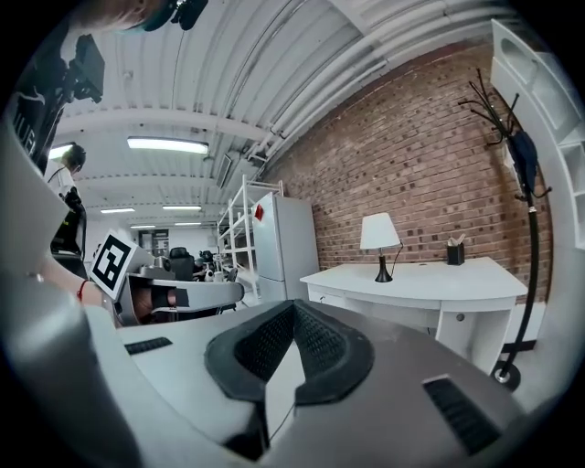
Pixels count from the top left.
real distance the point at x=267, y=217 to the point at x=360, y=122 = 136 centimeters
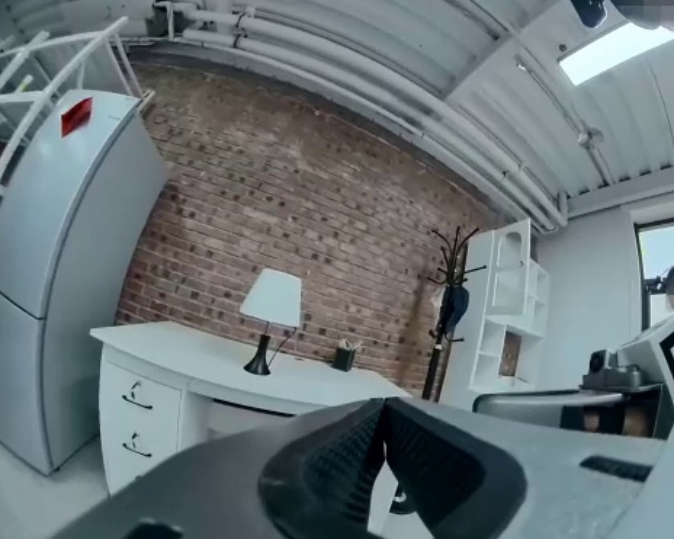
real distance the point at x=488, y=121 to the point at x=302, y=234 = 185 centimeters
